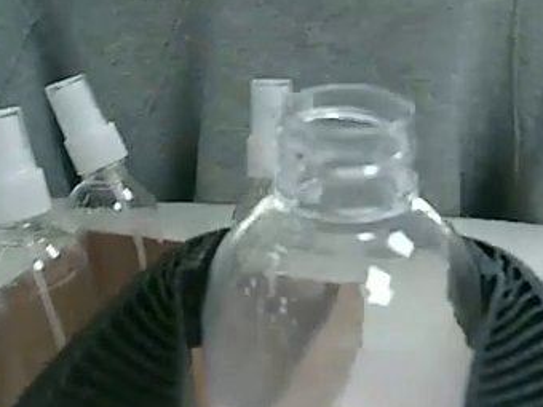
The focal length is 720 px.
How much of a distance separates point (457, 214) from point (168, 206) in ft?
0.70

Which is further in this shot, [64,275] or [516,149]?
[516,149]

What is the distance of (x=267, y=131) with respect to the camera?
29.7 cm

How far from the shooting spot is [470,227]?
48.3 centimetres

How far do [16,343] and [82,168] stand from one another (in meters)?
0.08

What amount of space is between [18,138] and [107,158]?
0.154 feet

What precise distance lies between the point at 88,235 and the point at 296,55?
0.635ft

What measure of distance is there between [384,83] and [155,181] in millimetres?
201

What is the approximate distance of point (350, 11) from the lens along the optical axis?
17.33 inches

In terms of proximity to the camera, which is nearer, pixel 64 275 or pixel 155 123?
pixel 64 275

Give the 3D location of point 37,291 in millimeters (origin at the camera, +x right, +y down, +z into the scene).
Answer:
(-86, 32, 285)

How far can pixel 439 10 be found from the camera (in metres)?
0.43

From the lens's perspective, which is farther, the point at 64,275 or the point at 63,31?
the point at 63,31

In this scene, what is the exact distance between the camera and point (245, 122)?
493 mm

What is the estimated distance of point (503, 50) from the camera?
1.441ft

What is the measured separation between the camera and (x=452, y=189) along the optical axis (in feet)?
1.57

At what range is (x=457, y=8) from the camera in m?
0.43

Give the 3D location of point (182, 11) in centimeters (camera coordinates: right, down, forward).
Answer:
(-5.9, -12.7, 47.8)

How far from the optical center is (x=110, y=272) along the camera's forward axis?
1.122 feet

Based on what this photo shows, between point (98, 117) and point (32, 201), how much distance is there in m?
0.06

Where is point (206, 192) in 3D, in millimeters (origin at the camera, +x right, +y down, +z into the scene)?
(-47, -8, 537)
